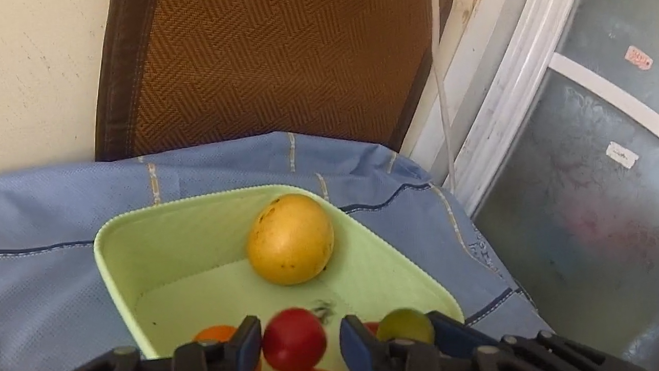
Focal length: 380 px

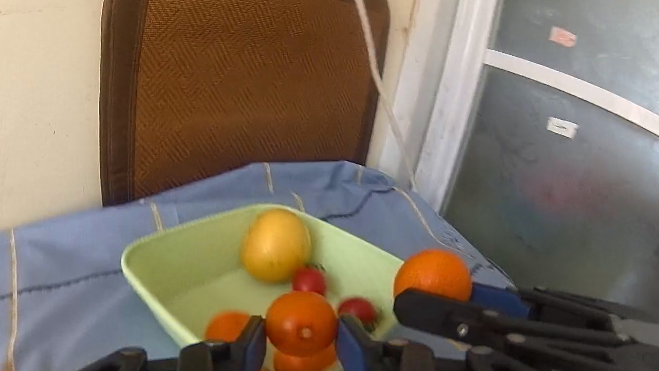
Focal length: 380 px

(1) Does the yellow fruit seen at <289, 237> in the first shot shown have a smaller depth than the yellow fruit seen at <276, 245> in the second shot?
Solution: yes
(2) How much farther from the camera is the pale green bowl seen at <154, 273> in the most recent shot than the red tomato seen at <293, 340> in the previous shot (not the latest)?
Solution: 12.9 cm
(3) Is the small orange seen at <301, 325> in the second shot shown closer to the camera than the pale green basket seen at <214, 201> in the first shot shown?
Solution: yes
